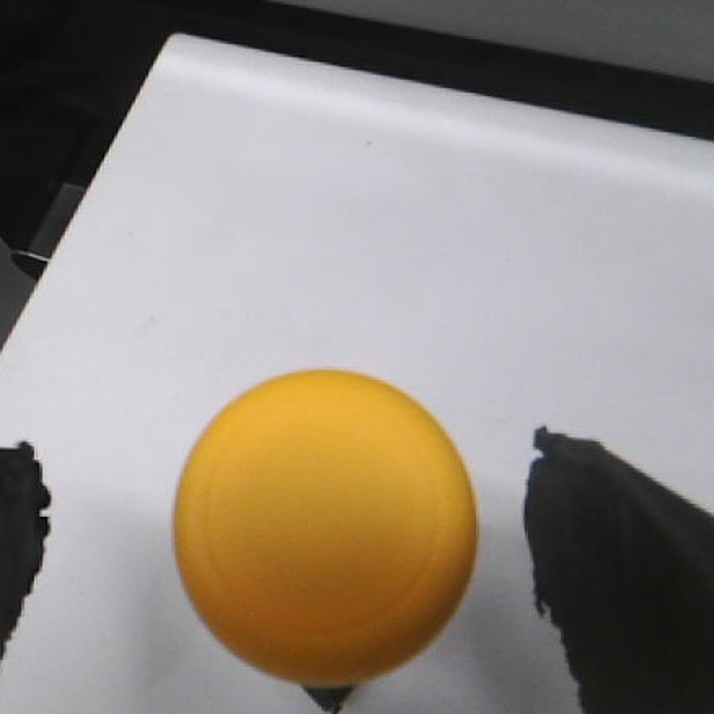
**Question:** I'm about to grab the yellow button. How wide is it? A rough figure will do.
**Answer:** 4 cm

